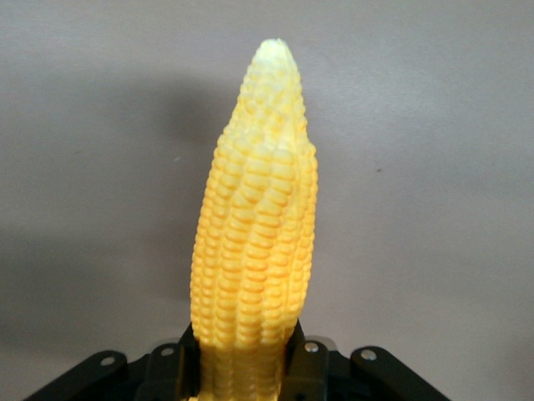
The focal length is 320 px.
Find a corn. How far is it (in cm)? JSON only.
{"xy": [251, 266], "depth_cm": 11.2}
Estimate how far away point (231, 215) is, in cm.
11.2
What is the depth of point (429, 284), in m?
0.275
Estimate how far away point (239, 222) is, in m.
0.111
